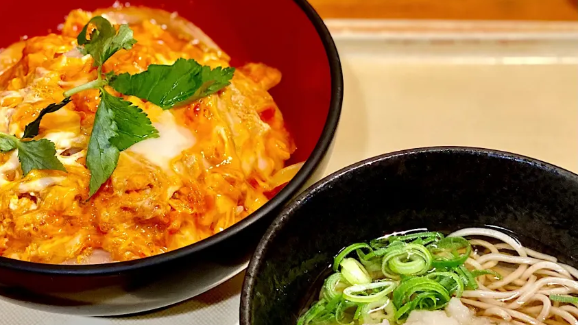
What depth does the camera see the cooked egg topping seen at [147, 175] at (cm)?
Approx. 32.3 cm.
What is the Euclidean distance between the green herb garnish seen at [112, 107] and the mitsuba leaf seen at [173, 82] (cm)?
Approx. 2.7 cm.
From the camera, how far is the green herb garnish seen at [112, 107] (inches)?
Approx. 12.7 in.
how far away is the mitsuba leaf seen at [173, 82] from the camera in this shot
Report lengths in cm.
Approx. 33.8 cm.
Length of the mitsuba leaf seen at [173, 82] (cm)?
Approx. 4.1 cm.
